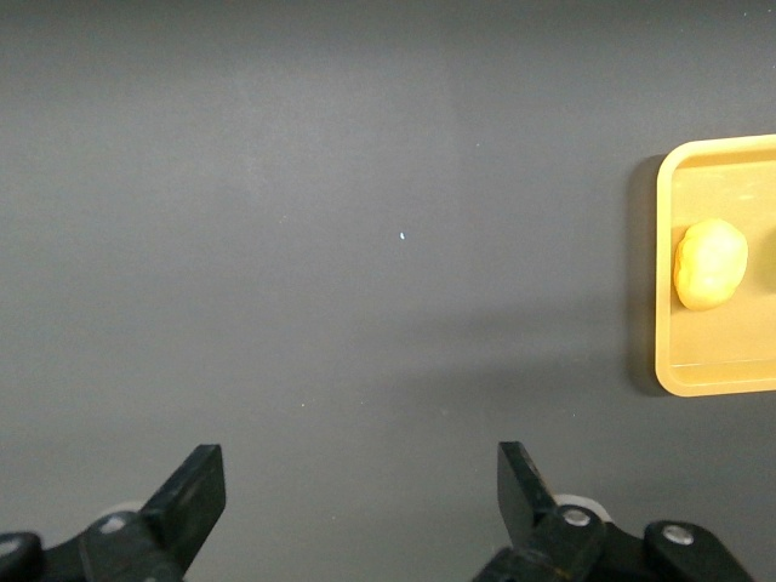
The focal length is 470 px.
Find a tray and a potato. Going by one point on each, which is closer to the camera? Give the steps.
Tray: at (717, 365), depth ≈ 51.6 cm
Potato: at (709, 263), depth ≈ 45.2 cm
Compare the depths: 45.2 < 51.6
Closer to the camera: potato
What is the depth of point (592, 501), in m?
0.549
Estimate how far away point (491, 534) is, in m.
0.558
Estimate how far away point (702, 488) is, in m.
0.546
